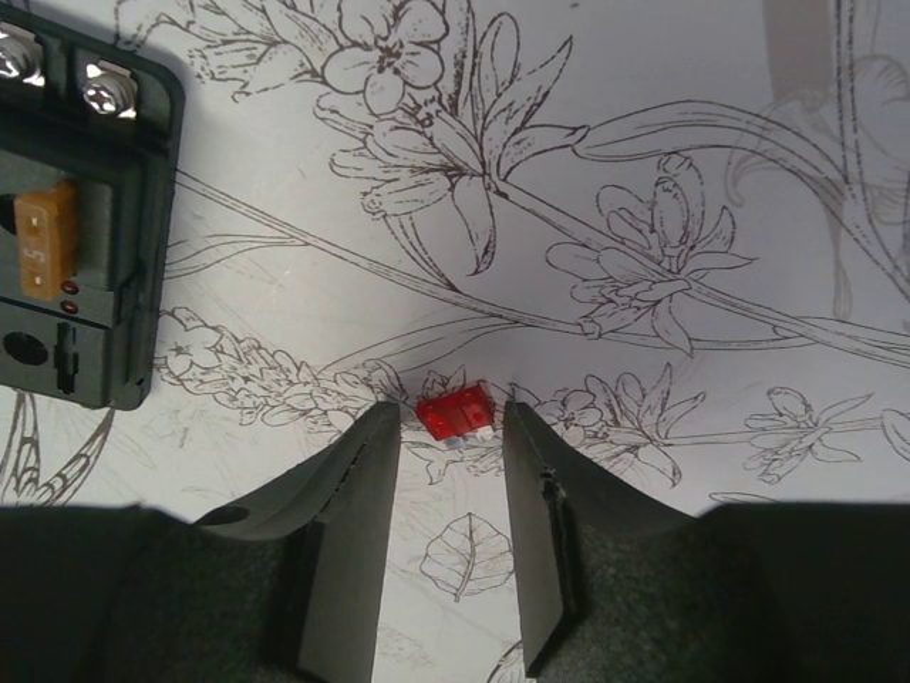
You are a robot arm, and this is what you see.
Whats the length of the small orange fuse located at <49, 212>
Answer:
1.8 cm.
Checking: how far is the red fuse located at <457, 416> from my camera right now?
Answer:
14.9 cm.
